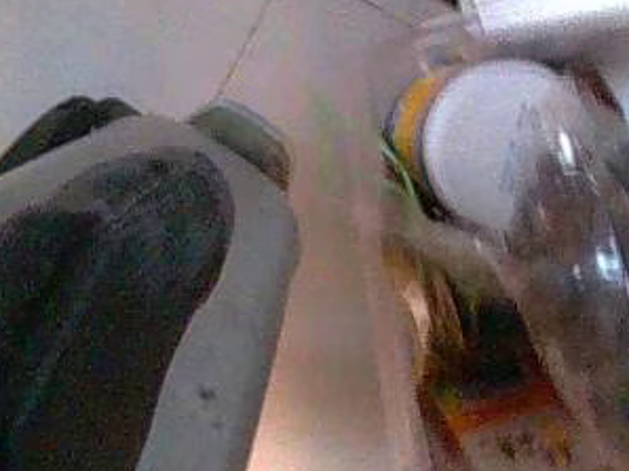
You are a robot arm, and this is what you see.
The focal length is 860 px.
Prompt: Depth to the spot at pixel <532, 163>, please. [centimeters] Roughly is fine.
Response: The depth is 35 centimeters.

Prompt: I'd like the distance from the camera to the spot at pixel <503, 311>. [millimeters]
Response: Roughly 376 millimeters from the viewpoint.

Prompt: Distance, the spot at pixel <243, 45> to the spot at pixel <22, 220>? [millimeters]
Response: roughly 489 millimeters

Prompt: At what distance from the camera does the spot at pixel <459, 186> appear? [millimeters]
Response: Roughly 381 millimeters.

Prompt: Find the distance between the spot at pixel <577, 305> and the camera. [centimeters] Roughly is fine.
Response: Roughly 33 centimeters from the viewpoint.

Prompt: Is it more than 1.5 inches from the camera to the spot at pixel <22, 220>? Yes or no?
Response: yes

